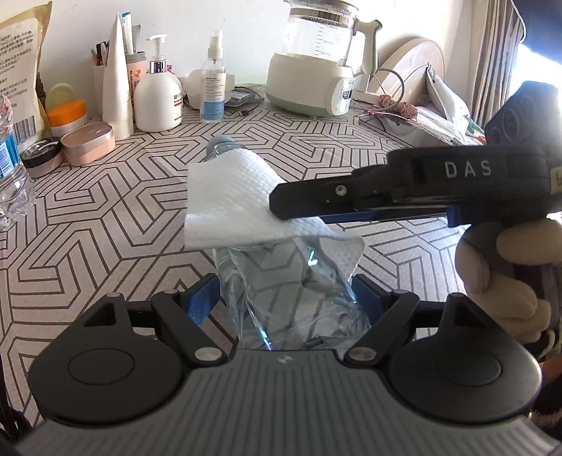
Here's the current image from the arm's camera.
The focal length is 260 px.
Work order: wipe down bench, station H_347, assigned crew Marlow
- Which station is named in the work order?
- Station H_347
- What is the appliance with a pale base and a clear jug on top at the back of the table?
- It looks like a blender.
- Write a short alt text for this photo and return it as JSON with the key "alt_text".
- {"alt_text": "Black grippers working with a white sheet and clear plastic on a patterned tabletop, with toiletries in the background."}
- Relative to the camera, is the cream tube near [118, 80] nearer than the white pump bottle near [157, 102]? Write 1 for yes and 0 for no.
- 1
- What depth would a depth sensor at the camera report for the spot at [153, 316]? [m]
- 0.086 m.
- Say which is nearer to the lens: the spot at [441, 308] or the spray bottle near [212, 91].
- The spot at [441, 308].
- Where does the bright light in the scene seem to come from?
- Bright light comes in from the right, beside the curtain.
